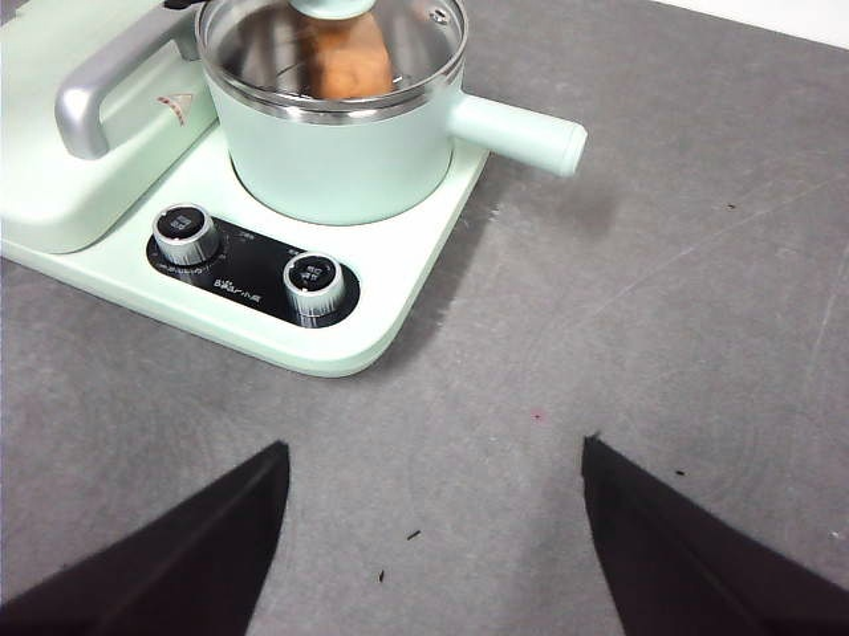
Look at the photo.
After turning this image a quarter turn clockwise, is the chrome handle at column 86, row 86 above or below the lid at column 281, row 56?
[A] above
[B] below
A
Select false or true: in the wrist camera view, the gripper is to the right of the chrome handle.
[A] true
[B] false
A
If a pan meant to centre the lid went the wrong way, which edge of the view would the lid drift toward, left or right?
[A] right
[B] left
B
